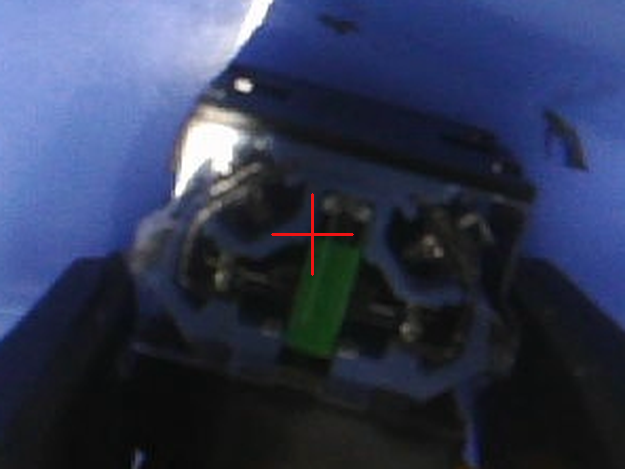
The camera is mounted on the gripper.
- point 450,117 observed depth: 12.5 centimetres
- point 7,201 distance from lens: 13.5 centimetres
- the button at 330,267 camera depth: 10.3 centimetres
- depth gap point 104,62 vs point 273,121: 2.5 centimetres
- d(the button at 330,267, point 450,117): 3.2 centimetres
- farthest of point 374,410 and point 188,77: Point 188,77
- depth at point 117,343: 10.7 centimetres
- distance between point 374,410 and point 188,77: 4.8 centimetres
